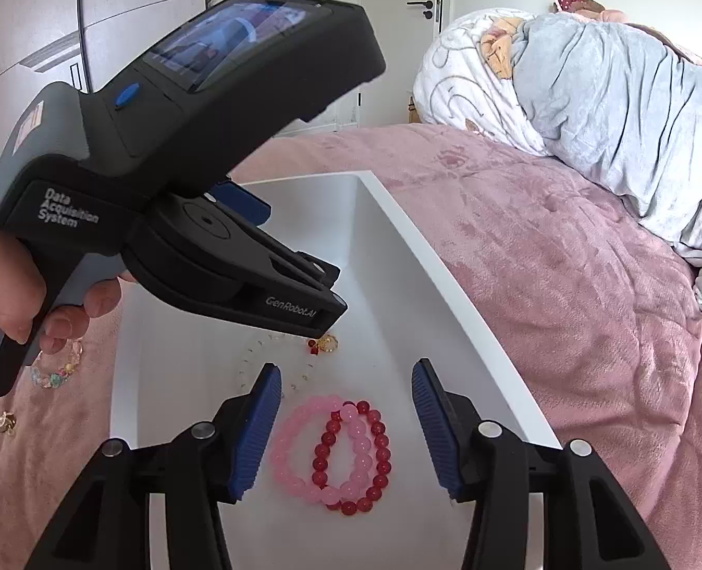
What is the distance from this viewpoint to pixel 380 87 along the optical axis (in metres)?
1.895

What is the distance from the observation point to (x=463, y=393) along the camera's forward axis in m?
0.156

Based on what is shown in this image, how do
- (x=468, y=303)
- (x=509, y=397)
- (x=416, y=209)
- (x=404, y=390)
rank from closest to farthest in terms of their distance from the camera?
1. (x=509, y=397)
2. (x=468, y=303)
3. (x=404, y=390)
4. (x=416, y=209)

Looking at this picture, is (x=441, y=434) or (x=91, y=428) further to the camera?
(x=91, y=428)

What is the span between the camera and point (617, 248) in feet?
1.241

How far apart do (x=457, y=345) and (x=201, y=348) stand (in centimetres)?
19.6

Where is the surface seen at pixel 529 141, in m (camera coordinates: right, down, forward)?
(0.393, -0.314, 0.574)

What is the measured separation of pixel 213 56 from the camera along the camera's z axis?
2.42 inches

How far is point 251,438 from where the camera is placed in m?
0.079

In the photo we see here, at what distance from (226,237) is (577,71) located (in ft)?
2.269

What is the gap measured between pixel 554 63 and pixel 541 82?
55 mm

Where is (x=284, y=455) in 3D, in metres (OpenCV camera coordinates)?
(-0.044, 0.112, 0.186)

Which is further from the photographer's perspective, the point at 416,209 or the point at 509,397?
the point at 416,209

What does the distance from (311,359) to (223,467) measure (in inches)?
7.03

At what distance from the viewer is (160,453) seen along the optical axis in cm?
6.7

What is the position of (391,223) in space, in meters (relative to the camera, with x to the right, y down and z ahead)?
(0.027, -0.041, 0.212)

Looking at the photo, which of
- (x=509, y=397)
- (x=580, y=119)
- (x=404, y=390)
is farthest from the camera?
(x=580, y=119)

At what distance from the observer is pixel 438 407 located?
0.086 m

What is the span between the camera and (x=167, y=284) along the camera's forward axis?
70 mm

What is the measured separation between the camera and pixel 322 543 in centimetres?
14.8

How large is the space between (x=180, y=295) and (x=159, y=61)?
0.236 ft

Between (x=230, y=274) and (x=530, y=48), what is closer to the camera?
(x=230, y=274)

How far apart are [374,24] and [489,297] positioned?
2.173 m
